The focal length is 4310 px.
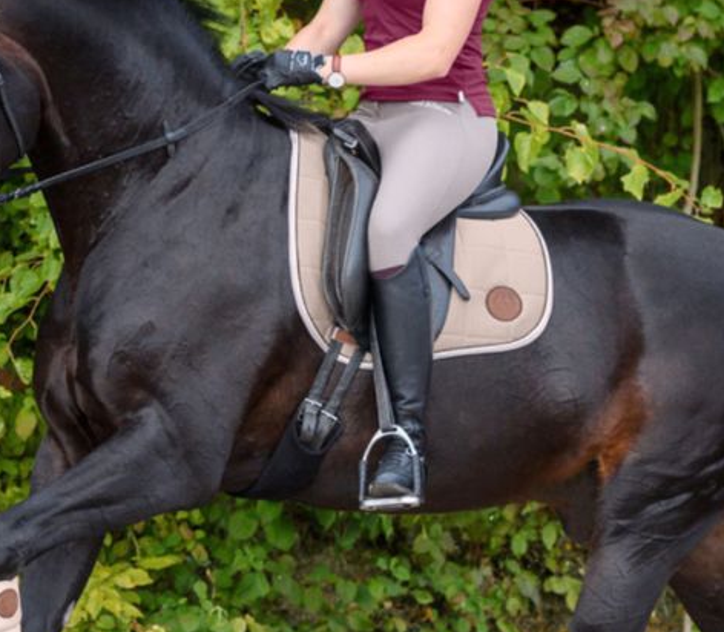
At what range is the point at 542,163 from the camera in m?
16.7

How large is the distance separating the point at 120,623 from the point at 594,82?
2997mm

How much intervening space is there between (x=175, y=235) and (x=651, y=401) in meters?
1.76

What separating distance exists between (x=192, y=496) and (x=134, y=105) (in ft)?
3.59

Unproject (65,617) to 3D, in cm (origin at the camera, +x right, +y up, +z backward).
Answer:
(-79, -80, -1153)

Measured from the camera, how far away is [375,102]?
12.1 metres

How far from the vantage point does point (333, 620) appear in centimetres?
1744

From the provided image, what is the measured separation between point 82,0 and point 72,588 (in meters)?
1.55

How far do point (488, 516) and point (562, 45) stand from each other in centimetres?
219

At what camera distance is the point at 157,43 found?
1140 cm

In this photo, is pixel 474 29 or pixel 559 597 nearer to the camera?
pixel 474 29

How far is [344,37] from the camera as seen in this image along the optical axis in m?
12.4

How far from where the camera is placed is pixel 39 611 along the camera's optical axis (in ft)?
37.0

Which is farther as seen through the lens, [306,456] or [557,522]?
[557,522]

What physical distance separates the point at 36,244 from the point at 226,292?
4896 millimetres

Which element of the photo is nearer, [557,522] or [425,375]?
[425,375]

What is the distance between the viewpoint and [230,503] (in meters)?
17.2

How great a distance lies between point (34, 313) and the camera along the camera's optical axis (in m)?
16.0

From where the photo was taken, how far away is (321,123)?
1176 cm

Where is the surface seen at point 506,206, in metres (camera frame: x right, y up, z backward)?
(0.40, 0.30, -11.98)

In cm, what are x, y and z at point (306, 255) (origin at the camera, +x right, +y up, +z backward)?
(-15, 16, -1128)
